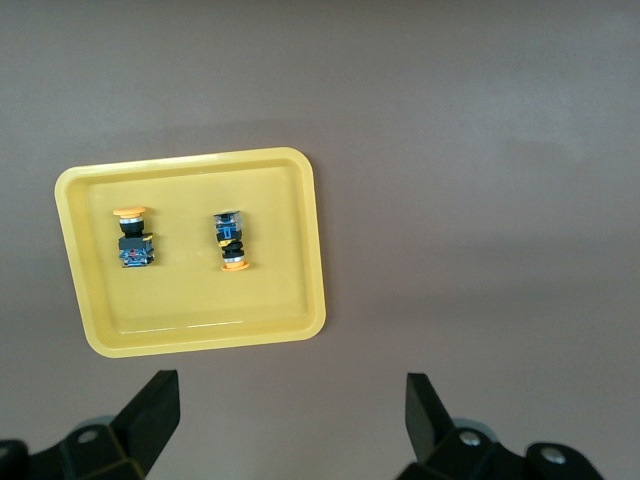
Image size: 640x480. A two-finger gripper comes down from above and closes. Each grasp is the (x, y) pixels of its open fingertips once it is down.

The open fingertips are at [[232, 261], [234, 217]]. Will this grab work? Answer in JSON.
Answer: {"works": false, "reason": "too_narrow"}

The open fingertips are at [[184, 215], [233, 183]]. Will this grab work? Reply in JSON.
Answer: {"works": false, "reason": "misses"}

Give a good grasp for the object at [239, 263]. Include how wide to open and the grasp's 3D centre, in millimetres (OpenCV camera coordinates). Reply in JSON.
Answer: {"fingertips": [[214, 241], [251, 237]], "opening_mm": 50, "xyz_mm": [-123, -3, 532]}

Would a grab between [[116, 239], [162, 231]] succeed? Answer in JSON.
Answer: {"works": true}

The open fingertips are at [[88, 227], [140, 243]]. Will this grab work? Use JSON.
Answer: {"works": false, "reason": "finger_hits_object"}

